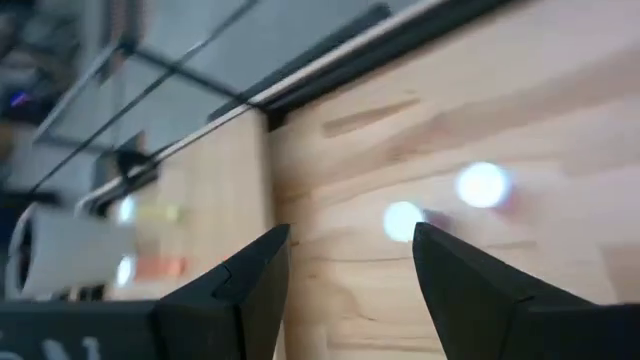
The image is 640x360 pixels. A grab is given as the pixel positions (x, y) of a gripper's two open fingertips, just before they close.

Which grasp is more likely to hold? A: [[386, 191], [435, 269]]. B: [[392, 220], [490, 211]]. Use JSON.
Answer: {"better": "A", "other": "blocked"}

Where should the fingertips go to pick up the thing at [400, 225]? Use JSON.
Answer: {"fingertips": [[387, 199], [449, 249]]}

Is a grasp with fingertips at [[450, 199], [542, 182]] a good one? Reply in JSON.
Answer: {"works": true}

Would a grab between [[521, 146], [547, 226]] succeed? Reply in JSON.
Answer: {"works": false, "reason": "slips"}

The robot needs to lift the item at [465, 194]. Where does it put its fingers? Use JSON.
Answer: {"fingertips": [[472, 222], [515, 160]]}

